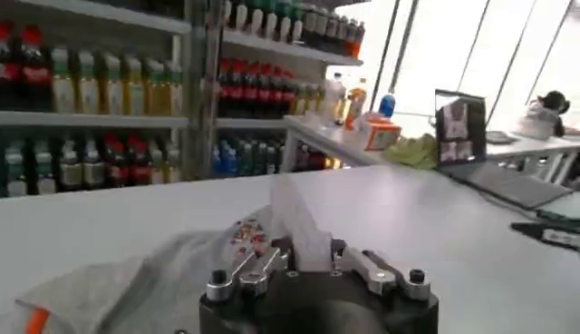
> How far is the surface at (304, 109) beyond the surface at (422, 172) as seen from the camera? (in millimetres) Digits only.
687
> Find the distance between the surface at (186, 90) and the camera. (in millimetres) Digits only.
1204
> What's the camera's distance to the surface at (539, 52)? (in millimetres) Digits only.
3383
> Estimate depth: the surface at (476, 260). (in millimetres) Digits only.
472
